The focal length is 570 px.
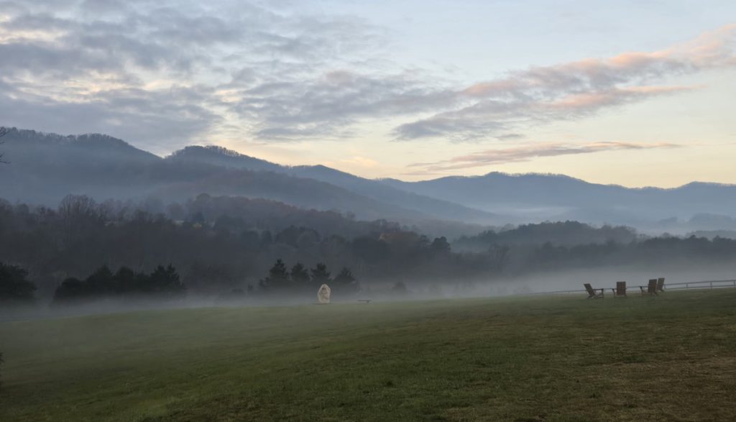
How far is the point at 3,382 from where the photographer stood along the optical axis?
32969 mm

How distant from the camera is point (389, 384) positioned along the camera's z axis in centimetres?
1884

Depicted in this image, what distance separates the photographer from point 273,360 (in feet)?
88.7

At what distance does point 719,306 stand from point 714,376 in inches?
635

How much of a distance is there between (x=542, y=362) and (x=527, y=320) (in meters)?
12.5

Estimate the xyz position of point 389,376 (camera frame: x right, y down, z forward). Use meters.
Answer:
(0.74, 5.78, 20.06)

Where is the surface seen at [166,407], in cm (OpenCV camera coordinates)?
(-716, 697, 2039)

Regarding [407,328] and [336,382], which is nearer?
[336,382]

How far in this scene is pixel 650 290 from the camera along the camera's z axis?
4278 centimetres

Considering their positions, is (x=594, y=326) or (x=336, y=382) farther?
(x=594, y=326)

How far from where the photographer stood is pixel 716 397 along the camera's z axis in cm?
1420

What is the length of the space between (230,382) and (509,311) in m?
22.3

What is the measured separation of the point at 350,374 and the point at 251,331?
90.6 feet

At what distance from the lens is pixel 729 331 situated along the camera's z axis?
22141mm

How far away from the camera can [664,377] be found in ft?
53.8

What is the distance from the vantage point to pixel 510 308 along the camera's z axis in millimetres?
41969

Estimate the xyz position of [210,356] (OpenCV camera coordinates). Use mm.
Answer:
(-8961, 8325, 32750)

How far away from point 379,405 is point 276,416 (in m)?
3.00

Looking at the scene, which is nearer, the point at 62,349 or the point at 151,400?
the point at 151,400

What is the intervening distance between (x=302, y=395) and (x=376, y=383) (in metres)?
2.50

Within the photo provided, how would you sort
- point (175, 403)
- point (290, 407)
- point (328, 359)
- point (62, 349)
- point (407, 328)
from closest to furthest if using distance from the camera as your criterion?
point (290, 407)
point (175, 403)
point (328, 359)
point (407, 328)
point (62, 349)

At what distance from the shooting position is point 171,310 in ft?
210

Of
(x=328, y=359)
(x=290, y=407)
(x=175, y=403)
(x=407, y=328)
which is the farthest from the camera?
(x=407, y=328)
